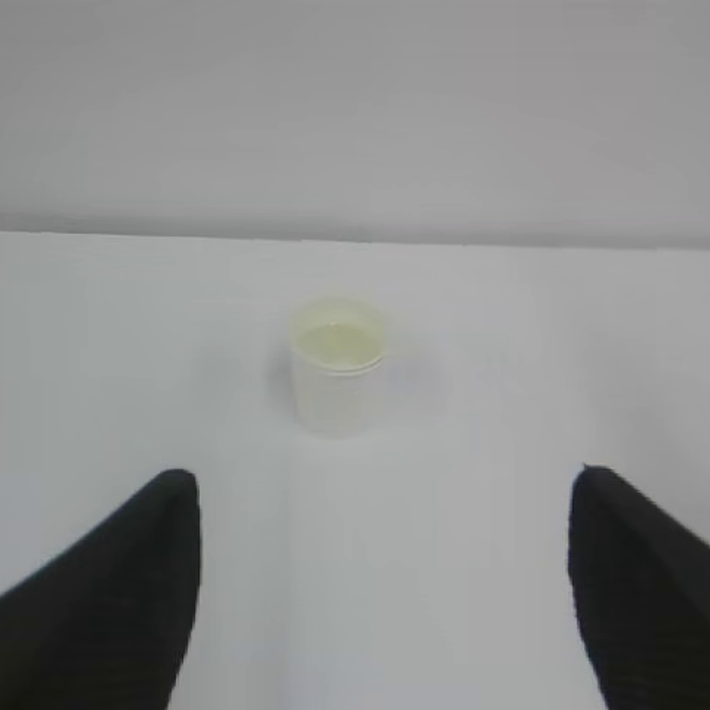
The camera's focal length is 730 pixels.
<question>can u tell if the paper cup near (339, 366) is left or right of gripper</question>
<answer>left</answer>
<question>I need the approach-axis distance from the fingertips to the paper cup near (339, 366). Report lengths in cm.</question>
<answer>roughly 32.4 cm</answer>
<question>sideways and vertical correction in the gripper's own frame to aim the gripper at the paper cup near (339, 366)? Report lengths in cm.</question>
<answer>2.6 cm left, then 11.5 cm down</answer>
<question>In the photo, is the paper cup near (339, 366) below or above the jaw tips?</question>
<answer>above</answer>
